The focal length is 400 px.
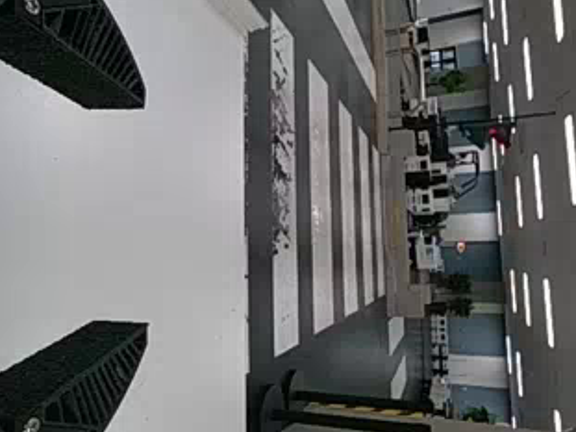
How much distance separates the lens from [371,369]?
5.07 metres

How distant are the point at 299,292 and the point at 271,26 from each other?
1830 mm

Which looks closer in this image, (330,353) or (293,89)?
(293,89)

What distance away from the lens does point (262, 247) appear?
2368 mm

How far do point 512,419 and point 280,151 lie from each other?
14205 millimetres

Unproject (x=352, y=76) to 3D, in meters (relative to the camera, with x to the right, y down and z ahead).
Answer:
(0.805, -1.724, 4.955)

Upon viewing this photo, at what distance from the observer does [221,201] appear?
560 mm

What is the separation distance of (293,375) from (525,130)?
27.892 feet

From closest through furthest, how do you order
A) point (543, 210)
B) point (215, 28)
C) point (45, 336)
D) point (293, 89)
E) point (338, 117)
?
1. point (45, 336)
2. point (215, 28)
3. point (293, 89)
4. point (338, 117)
5. point (543, 210)

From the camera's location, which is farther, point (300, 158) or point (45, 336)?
point (300, 158)

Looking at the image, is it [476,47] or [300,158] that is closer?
[300,158]

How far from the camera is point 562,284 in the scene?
640.1 centimetres

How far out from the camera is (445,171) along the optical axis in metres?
9.55

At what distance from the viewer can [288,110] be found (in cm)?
285.5

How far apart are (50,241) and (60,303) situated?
0.05m

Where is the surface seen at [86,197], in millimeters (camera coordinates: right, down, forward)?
(-178, -16, 356)

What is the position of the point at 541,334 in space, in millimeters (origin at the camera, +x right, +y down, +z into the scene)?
(5182, 2424, 8072)

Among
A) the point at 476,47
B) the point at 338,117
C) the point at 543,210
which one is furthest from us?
the point at 476,47

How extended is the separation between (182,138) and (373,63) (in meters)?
6.68

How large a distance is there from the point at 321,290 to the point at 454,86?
13344 mm

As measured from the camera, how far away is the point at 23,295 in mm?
299

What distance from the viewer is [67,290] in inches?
13.09

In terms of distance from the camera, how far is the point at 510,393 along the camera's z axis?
42.325 feet
